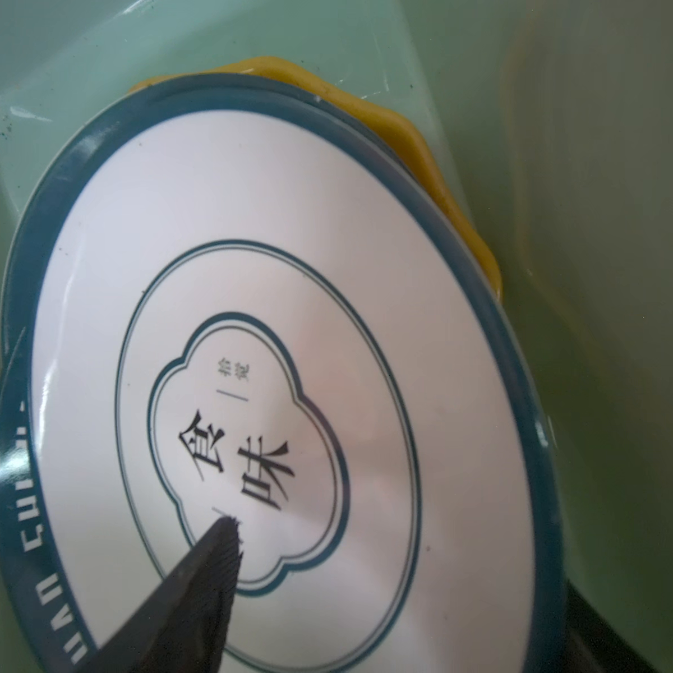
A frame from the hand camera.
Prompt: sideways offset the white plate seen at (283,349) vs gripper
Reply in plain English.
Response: About 1.9 centimetres left, I think.

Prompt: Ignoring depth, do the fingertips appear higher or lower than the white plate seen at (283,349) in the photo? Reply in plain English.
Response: The fingertips are lower in the photo.

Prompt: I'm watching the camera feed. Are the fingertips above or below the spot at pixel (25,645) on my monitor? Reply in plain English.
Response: The fingertips appear above the spot at pixel (25,645) in the image.

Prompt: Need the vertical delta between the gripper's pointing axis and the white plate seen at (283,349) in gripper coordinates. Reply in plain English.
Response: 3.8 centimetres up.

